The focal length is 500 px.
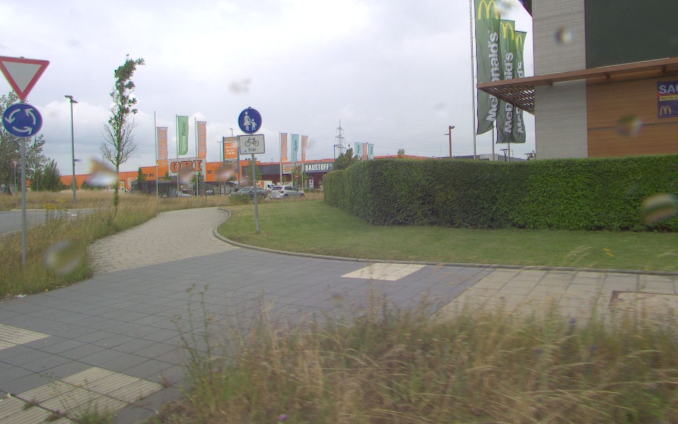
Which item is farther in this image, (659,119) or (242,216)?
(242,216)

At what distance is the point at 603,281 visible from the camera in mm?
5881

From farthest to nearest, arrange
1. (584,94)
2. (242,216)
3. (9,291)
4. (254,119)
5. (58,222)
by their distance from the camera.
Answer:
1. (242,216)
2. (584,94)
3. (58,222)
4. (254,119)
5. (9,291)

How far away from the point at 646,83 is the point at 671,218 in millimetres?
6896

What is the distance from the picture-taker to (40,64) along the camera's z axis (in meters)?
9.00

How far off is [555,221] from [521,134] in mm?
21775

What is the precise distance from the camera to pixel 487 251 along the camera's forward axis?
8.35m

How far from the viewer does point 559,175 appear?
33.0 ft

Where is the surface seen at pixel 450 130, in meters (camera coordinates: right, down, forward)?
(9.75, -6.84, 42.56)

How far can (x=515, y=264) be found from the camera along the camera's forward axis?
705 cm

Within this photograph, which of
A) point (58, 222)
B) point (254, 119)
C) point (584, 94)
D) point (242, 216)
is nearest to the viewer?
point (254, 119)

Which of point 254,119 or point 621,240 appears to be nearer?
point 621,240

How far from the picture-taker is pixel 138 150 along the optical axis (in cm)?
2004

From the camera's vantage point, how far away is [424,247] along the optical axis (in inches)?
356

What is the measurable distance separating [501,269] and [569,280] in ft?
3.45

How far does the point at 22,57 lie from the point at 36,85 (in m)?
0.49

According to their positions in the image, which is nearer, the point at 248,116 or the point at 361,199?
the point at 248,116

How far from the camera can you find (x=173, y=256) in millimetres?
9535

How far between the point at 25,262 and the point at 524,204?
30.2 ft

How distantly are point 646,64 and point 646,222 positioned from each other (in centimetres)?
629

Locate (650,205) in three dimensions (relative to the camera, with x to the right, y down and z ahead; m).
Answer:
(5.91, -0.11, 9.15)

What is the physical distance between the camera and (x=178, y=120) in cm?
5796

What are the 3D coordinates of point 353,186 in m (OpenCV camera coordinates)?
(0.50, -0.81, 16.11)
